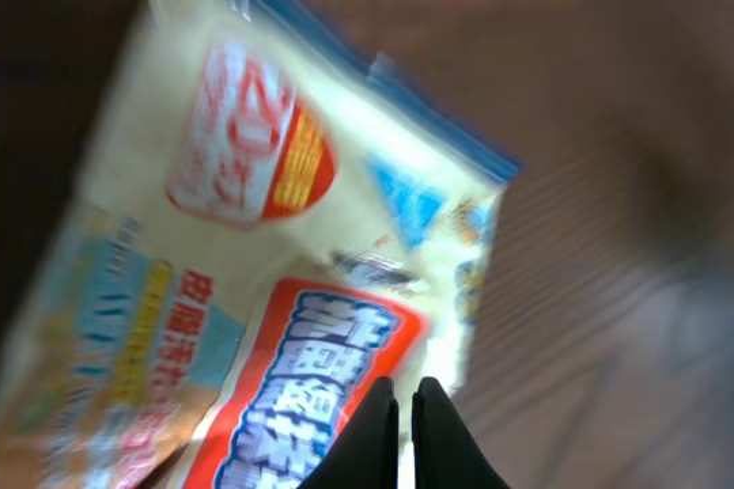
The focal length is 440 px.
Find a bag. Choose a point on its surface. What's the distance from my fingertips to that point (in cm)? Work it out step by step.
Where the fingertips would meet: pixel (396, 401), depth ≈ 9.5 cm
Bag: pixel (235, 258), depth ≈ 13.0 cm
Ahead = object depth − fingertip depth = 13.0 − 9.5 = 3.5 cm
Right of the fingertips ≈ -4.8 cm
Down from the fingertips ≈ -3.0 cm
Distance = √(ahead² + right² + down²) = √(3.5² + (-4.8)² + (-3.0)²) = 6.7 cm
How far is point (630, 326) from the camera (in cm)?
22.9
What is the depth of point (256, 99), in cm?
13.3
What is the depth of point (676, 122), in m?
0.252
